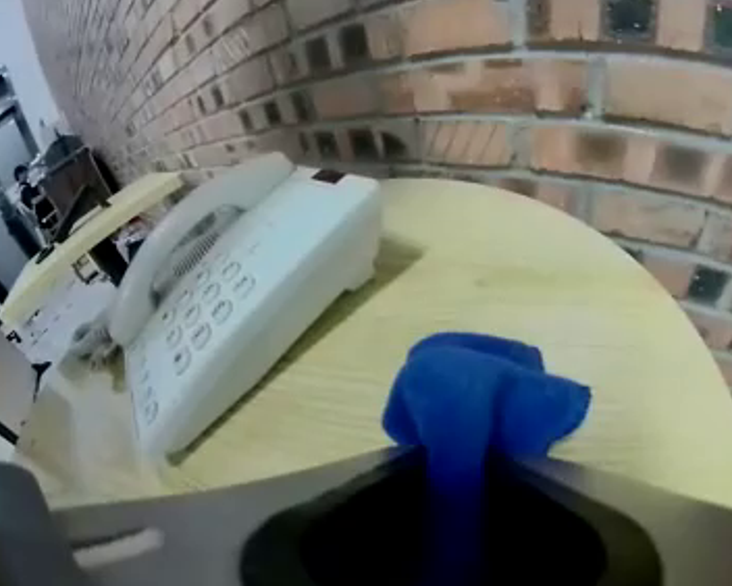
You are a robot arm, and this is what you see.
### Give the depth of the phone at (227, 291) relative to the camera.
around 201 millimetres

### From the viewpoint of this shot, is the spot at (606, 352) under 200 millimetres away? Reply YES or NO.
YES

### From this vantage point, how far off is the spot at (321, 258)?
around 190 millimetres

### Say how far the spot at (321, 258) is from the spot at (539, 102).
around 241 millimetres

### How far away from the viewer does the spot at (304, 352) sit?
around 208 millimetres

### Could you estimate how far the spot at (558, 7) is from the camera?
around 168 millimetres

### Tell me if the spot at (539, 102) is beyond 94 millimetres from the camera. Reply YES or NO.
YES

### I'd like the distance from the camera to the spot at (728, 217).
around 157 millimetres

